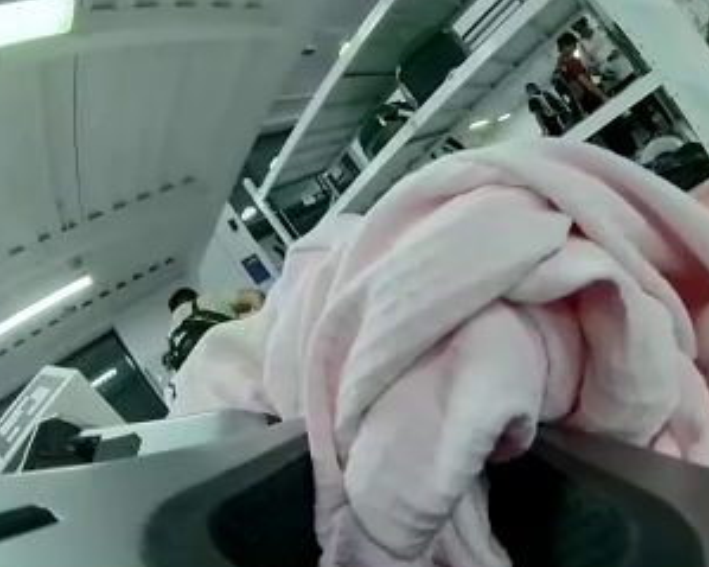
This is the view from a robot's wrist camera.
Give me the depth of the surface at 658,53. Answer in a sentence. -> The distance from the camera to the surface at 658,53 is 780 millimeters.
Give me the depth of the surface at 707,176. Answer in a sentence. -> The distance from the camera to the surface at 707,176 is 734 millimeters.
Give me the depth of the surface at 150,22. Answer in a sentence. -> The distance from the camera to the surface at 150,22 is 1438 millimeters.
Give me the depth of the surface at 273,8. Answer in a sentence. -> The distance from the camera to the surface at 273,8 is 1936 millimeters.
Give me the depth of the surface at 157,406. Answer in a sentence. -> The distance from the camera to the surface at 157,406 is 4093 millimeters.
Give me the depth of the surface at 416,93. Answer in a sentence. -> The distance from the camera to the surface at 416,93 is 1202 millimeters.
